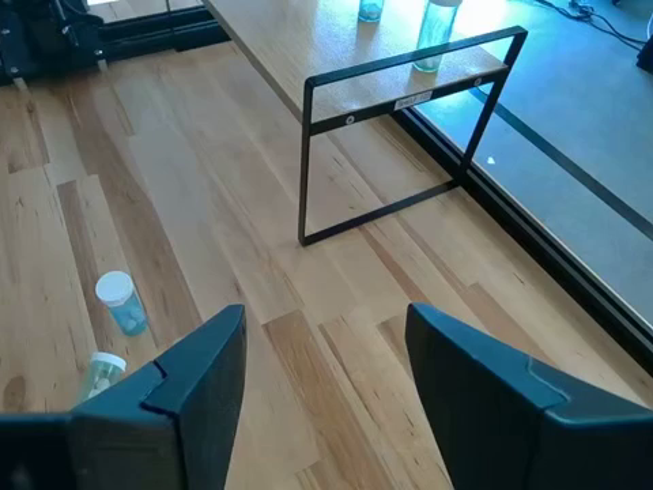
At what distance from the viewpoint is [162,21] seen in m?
0.642

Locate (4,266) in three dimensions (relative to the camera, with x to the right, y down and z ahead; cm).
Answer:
(-30.2, 2.0, 38.8)

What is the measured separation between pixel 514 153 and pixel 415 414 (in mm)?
1782

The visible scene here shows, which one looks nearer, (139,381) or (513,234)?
(139,381)

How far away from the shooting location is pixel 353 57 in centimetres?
37.8

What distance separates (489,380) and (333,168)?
453mm

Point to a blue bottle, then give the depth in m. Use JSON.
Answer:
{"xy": [120, 302], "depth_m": 0.317}

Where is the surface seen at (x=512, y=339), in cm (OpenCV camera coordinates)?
(16.2, 8.3, 39.9)

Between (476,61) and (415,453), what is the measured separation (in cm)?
32.2

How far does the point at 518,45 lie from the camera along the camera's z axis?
0.381 metres

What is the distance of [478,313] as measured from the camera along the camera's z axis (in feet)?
1.351

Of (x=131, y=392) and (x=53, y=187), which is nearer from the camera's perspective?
(x=131, y=392)

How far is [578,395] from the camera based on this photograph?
0.066 metres

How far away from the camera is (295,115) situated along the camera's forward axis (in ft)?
1.104

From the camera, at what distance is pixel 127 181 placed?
0.467m

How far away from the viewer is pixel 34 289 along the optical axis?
0.377 m

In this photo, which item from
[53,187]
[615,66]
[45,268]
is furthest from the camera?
[615,66]

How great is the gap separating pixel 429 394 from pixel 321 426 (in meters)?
0.265
